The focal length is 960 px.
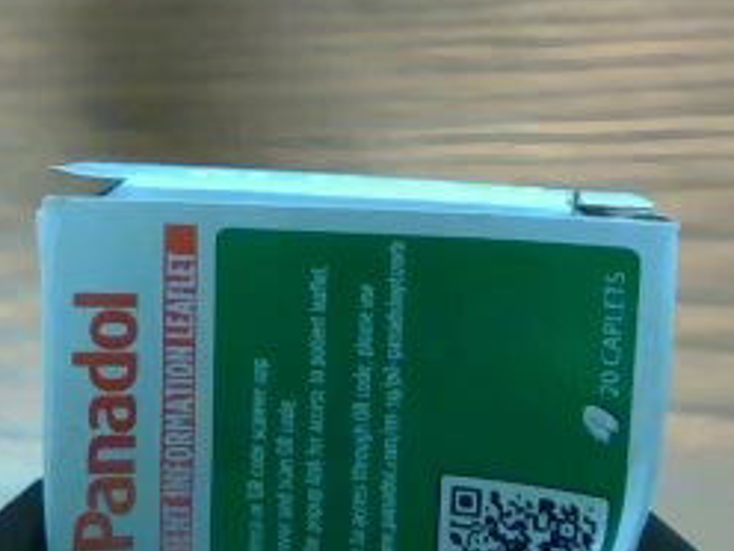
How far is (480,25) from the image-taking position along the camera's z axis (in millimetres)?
256

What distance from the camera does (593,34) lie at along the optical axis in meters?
0.263

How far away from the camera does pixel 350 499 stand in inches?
2.98

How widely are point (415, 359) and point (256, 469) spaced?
0.049ft

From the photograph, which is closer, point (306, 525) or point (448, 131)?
point (306, 525)

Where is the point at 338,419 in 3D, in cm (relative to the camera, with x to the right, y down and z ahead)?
(-0.2, 1.1, 7.5)

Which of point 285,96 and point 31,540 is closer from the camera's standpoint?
point 31,540

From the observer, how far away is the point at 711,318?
0.904ft

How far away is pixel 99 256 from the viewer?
0.074m

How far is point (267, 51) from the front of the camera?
0.799ft

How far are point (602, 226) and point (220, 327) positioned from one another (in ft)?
0.097

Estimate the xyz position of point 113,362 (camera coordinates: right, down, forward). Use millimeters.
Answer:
(-20, 7, 74)

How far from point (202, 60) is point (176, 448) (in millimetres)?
180

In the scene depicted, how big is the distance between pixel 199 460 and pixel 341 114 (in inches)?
7.19

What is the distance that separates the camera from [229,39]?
24.1 centimetres

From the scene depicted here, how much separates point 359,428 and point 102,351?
0.068ft

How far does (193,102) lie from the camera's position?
240 mm

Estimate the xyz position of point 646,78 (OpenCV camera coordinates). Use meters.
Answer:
(0.077, -0.055, 0.267)

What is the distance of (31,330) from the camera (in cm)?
23.5
